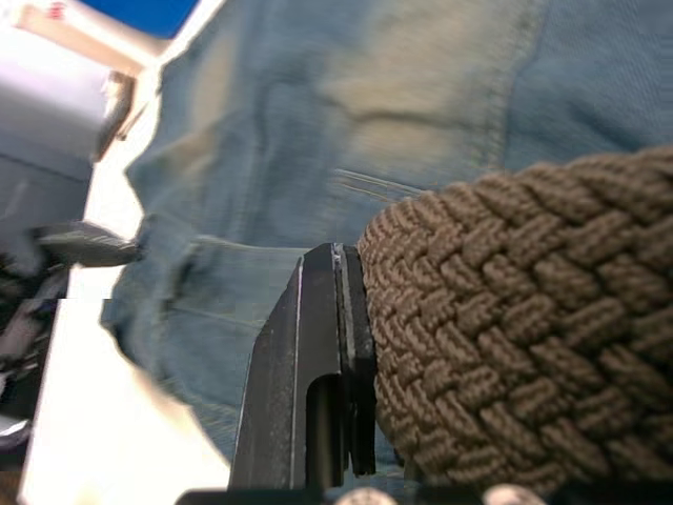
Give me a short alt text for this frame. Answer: Brown braided strap close to the camera, with faded blue denim behind it.
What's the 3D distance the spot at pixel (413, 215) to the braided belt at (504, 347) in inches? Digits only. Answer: 1.0
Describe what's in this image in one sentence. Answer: A close-up of a brown woven strap with a black end piece in front of faded blue denim lying on a white surface.
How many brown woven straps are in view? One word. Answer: One
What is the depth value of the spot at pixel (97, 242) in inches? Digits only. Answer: 8.2
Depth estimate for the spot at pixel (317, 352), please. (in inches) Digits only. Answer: 2.4
